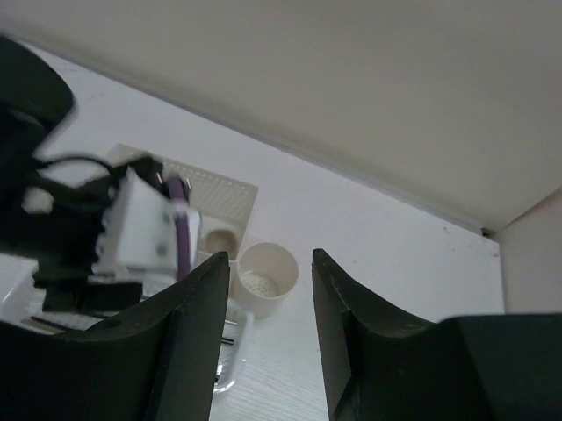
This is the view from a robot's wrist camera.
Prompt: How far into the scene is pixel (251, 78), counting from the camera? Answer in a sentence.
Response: In camera coordinates, pixel (251, 78) has a depth of 59.8 cm.

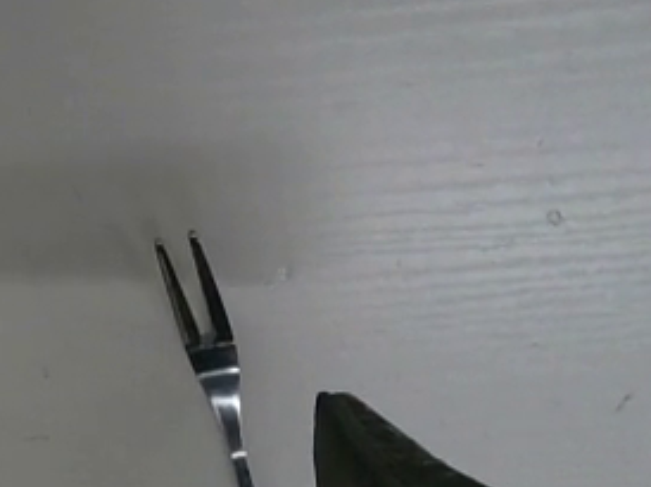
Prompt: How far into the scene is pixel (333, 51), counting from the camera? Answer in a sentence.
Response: In camera coordinates, pixel (333, 51) has a depth of 15.6 cm.

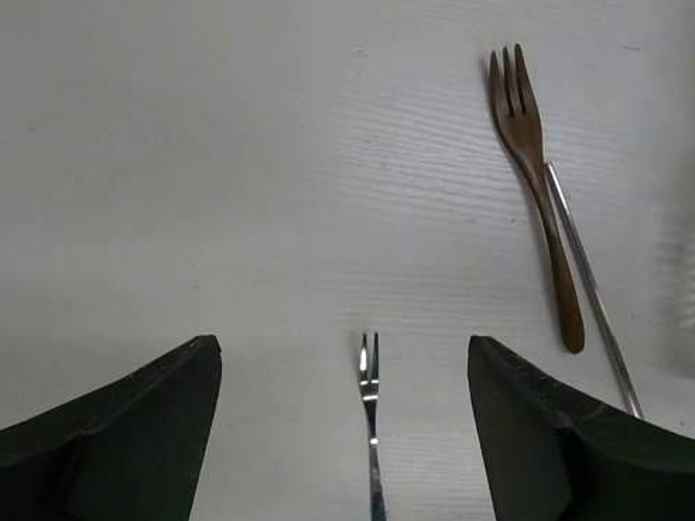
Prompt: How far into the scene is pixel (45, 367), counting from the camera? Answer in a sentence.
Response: In camera coordinates, pixel (45, 367) has a depth of 25.9 cm.

